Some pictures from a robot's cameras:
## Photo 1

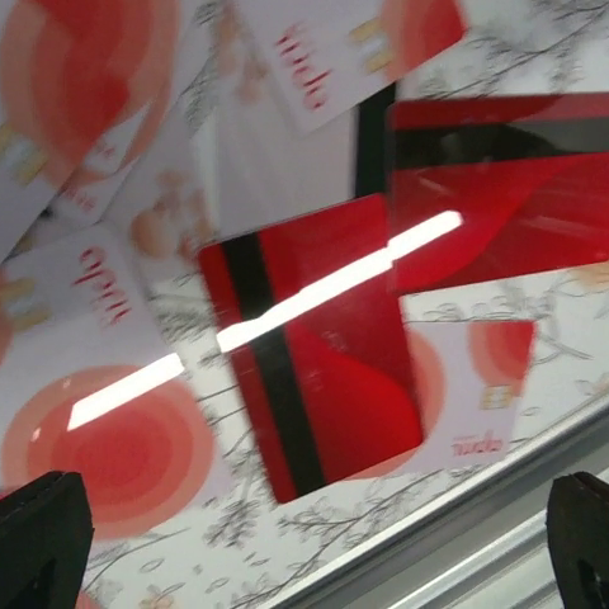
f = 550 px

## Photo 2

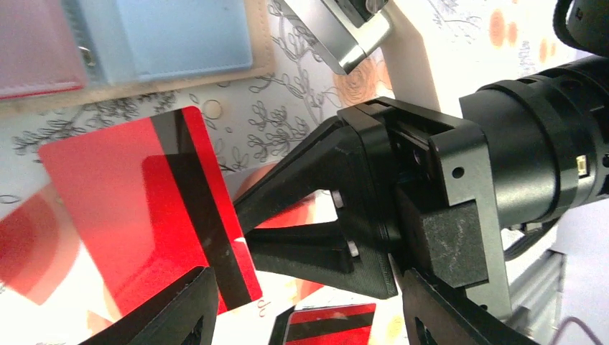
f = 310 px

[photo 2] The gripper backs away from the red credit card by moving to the right.
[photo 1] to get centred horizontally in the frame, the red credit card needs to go left.
